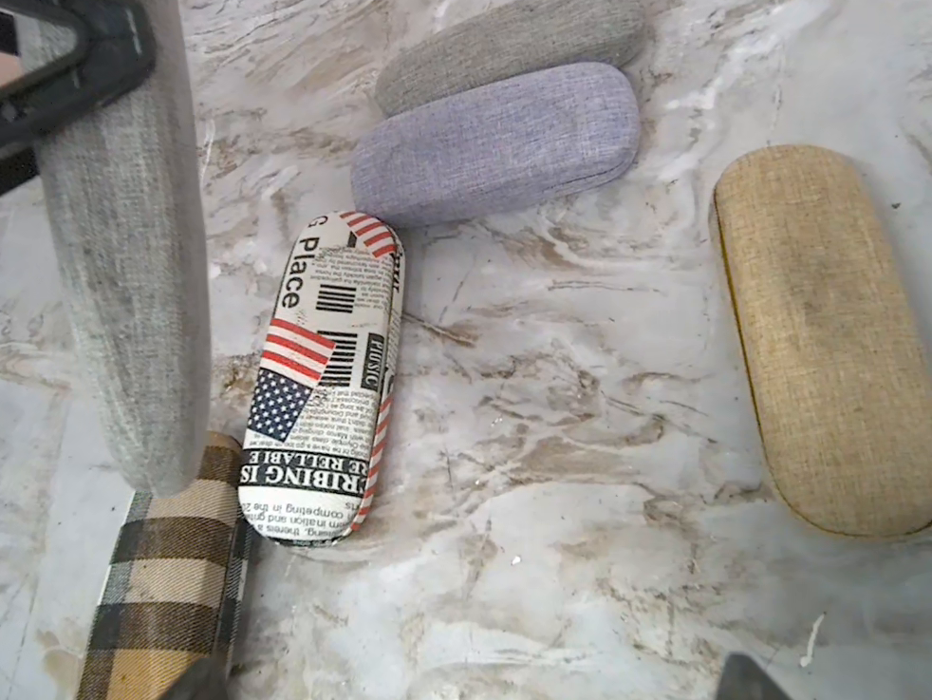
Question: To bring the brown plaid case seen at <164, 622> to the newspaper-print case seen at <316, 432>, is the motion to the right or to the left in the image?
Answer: Right.

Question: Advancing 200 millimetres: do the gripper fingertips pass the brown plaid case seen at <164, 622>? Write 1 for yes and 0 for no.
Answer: 1

